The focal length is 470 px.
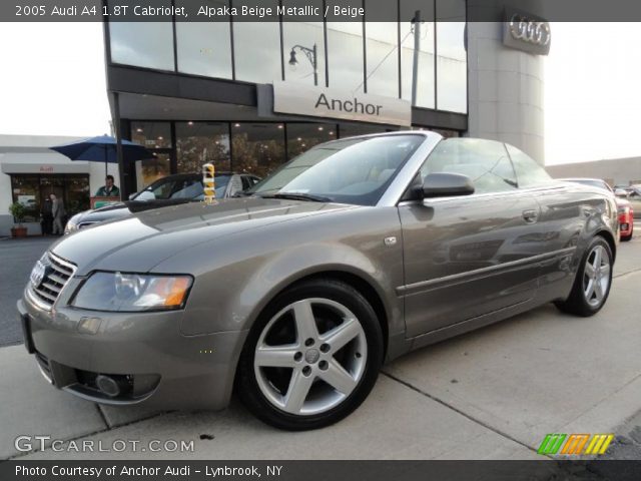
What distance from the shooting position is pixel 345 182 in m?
3.00

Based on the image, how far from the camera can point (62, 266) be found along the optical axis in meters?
2.23

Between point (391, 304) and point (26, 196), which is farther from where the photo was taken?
point (26, 196)

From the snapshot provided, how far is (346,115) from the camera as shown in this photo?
531 inches

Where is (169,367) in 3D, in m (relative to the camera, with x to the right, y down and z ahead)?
(-0.62, 0.52, 1.95)

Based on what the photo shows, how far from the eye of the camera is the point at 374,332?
242 centimetres

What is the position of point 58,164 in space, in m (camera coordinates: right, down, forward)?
(-11.18, -3.23, 20.17)

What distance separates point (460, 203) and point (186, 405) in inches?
76.6

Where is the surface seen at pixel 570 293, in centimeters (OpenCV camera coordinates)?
(208, 44, 394)

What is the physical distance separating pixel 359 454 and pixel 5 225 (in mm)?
21517

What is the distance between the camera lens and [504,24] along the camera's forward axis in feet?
57.6

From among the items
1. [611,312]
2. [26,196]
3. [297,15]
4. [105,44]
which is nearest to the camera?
[611,312]

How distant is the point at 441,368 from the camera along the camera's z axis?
119 inches

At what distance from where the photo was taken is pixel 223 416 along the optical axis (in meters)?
2.42

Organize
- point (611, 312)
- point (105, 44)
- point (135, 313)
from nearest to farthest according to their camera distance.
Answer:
1. point (135, 313)
2. point (611, 312)
3. point (105, 44)

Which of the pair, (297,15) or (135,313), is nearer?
(135,313)

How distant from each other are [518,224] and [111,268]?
2592mm

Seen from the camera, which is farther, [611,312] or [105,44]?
[105,44]

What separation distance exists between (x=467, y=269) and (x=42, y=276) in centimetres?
234

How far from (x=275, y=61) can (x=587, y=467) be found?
12.4m

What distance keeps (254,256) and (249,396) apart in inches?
25.1

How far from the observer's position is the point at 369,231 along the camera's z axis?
246 centimetres

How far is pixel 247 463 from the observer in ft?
6.71
